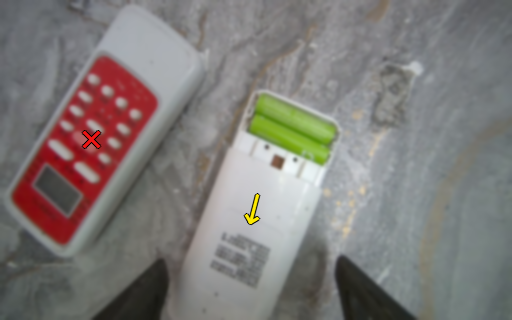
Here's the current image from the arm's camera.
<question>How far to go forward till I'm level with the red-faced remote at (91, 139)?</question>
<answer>3.2 cm or so.</answer>
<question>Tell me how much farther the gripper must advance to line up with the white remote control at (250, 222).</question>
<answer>0.8 cm along the approach axis.</answer>
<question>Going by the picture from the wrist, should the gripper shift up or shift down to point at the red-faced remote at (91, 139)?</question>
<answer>Up from the camera's view.</answer>
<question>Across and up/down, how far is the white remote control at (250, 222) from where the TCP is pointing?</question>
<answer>Shift it 0.1 cm to the right and 2.3 cm up.</answer>
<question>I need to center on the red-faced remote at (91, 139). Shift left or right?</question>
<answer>My answer: left.</answer>
